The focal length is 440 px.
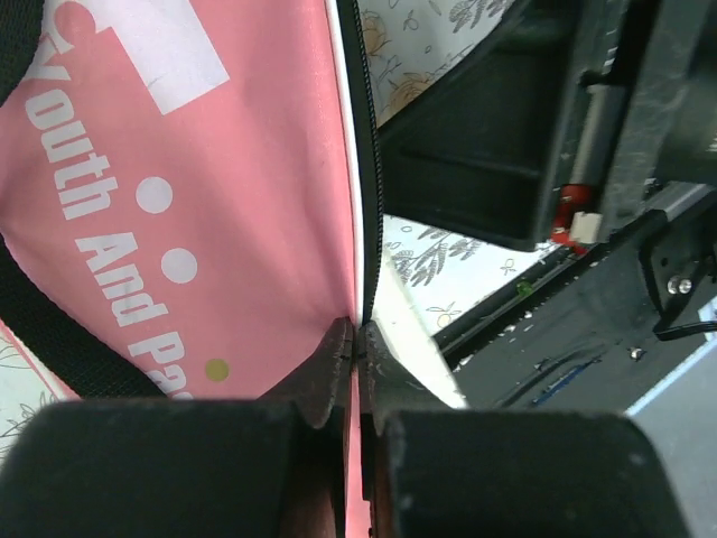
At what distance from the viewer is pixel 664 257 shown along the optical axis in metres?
0.286

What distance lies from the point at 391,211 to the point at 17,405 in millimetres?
175

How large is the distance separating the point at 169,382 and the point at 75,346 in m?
0.038

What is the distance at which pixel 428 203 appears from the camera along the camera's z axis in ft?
0.508

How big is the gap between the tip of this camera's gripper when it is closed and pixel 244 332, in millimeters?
48

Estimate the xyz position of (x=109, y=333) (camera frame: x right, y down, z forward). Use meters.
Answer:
(-0.101, 0.024, 0.174)

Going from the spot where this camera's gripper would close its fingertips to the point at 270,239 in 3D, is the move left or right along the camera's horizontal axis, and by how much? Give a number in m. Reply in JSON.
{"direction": "left", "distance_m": 0.031}

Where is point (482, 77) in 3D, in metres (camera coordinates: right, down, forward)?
(0.037, -0.060, 0.133)

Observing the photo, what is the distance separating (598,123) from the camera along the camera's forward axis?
0.120 meters

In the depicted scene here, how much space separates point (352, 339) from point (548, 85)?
0.092m

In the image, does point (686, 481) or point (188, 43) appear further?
point (686, 481)

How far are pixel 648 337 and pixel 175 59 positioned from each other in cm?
33.0

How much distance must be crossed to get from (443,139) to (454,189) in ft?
0.056

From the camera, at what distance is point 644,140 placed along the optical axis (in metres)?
0.114

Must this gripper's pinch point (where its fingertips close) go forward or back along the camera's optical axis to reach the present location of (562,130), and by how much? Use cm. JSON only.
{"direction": "back", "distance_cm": 2.9}

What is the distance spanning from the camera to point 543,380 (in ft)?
0.922

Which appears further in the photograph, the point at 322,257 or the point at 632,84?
the point at 322,257

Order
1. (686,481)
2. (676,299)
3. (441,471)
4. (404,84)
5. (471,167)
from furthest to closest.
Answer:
1. (686,481)
2. (676,299)
3. (404,84)
4. (471,167)
5. (441,471)

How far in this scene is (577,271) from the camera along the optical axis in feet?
0.904

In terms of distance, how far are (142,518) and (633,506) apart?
3.3 centimetres

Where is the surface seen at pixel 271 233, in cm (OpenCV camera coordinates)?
(-3.2, -1.4, 15.9)

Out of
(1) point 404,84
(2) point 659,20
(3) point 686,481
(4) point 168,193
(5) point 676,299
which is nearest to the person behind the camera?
(2) point 659,20

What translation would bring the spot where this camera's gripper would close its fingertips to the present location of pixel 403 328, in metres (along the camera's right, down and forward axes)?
(0.025, 0.010, 0.078)

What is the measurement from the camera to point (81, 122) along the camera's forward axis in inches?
6.34

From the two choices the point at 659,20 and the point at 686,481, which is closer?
the point at 659,20

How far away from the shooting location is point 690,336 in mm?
320

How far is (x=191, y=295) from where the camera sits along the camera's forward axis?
0.562ft
